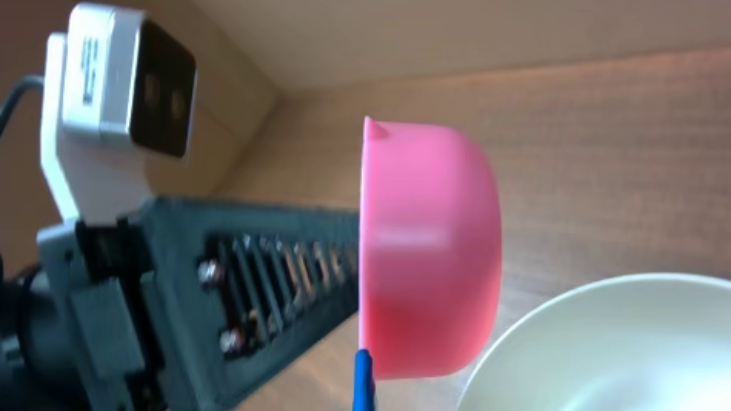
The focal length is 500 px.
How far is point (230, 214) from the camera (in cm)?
14.6
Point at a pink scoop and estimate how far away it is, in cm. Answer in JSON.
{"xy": [431, 211], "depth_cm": 10.9}
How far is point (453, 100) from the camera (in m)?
0.56
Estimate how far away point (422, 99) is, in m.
0.60
